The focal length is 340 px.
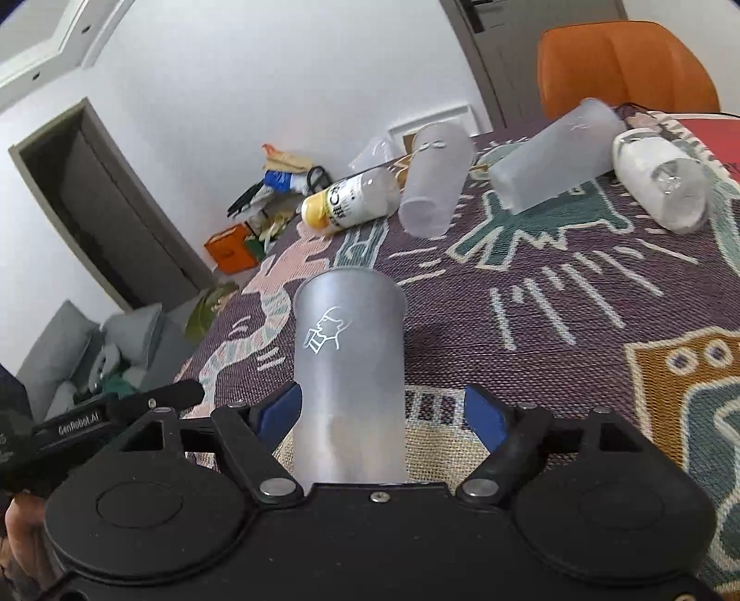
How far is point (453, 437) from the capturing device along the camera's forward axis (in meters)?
0.197

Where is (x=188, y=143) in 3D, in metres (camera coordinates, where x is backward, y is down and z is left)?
(-1.948, -1.145, 1.340)

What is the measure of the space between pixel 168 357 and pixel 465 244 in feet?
5.070

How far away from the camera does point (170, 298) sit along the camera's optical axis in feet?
9.083

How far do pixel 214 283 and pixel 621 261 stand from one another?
292.3cm

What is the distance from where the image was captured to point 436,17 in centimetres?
116.7

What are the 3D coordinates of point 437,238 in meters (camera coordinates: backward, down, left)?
(-0.355, -0.072, -0.060)

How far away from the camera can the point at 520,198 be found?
0.306 metres

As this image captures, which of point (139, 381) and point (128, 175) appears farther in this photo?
point (128, 175)

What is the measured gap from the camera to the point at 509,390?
0.201 m

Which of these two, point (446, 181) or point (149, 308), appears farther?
point (149, 308)

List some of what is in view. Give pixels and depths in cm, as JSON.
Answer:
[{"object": "white bottle", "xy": [661, 180], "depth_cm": 19.1}, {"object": "frosted grey cup", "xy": [351, 370], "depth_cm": 19.1}, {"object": "yellow-capped bottle", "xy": [351, 198], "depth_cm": 40.9}, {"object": "orange chair", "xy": [624, 64], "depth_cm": 48.7}]

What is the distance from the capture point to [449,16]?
1.134 metres

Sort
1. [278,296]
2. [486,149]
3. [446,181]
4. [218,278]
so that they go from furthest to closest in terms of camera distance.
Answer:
[218,278]
[486,149]
[278,296]
[446,181]

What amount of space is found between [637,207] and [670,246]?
6.3cm

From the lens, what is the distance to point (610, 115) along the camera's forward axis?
24.5cm

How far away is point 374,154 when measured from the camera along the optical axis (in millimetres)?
1629

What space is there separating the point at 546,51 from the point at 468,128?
104.7 centimetres
